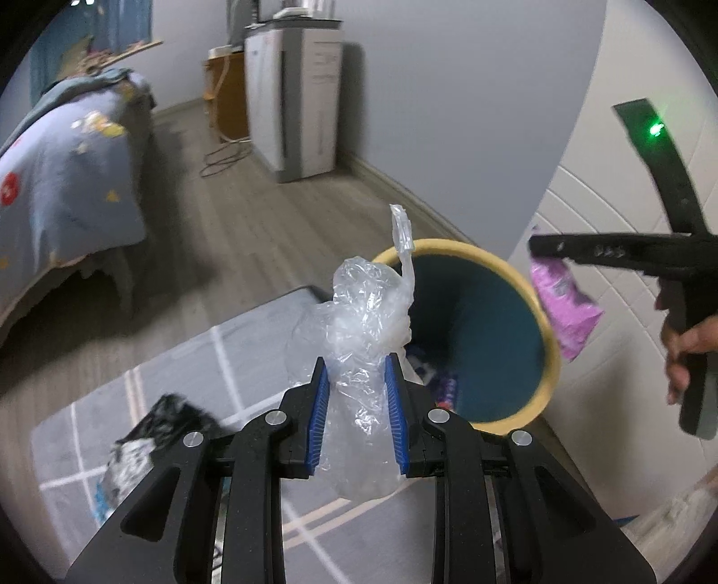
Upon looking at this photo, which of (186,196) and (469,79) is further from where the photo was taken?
(186,196)

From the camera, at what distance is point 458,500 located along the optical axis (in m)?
0.04

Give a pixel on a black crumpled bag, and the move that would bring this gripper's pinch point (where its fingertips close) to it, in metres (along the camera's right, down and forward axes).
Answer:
[166, 413], offset (-0.170, 0.068, 0.053)

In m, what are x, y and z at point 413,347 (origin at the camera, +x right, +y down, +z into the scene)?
(0.100, 0.094, 0.502)

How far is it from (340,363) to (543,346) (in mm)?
290

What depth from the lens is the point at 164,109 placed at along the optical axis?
1789 millimetres

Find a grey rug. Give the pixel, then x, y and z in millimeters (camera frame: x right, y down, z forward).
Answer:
(180, 360), at (-200, 70, 255)

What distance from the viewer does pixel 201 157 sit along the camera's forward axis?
3.503ft

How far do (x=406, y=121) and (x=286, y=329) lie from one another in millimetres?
684

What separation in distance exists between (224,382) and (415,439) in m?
0.24

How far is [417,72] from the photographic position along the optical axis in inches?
21.19

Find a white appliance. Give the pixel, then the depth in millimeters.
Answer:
[296, 90], 668 millimeters

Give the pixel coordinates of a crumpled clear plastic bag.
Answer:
(364,324)

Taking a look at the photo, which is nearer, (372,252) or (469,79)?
(469,79)

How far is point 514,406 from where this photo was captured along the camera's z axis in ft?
0.86

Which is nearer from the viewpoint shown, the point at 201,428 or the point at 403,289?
the point at 403,289

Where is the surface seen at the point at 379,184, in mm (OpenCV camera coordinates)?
(68, -382, 886)

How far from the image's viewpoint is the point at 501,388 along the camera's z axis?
35.6cm

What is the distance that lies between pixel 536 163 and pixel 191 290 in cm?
83.3

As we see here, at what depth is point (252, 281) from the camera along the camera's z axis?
62.6 centimetres

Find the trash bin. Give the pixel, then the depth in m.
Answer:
(550, 360), 0.261 m

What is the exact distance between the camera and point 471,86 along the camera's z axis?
44.9cm
